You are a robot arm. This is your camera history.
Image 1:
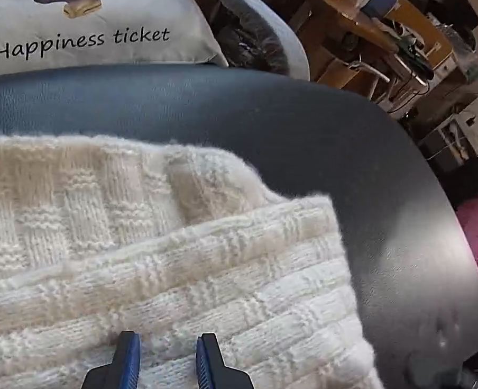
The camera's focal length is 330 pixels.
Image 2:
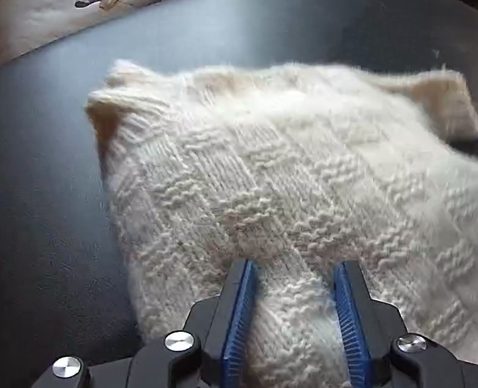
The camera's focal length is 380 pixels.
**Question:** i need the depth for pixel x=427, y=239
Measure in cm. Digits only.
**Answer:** 12.4

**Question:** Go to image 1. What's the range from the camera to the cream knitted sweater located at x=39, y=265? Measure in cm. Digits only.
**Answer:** 10.8

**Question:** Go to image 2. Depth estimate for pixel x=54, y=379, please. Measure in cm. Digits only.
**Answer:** 6.8

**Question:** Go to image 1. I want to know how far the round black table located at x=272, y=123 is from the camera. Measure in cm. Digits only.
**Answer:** 27.4

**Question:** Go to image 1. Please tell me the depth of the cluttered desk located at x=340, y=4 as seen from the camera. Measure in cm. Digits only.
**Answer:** 90.2

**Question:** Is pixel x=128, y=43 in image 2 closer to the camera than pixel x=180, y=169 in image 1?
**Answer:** no

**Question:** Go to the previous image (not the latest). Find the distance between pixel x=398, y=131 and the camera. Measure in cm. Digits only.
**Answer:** 48.8

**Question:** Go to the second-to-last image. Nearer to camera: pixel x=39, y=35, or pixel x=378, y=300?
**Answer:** pixel x=378, y=300

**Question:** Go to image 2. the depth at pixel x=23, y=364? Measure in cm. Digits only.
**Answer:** 16.6

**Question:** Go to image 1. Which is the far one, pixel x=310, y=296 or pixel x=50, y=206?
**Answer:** pixel x=310, y=296

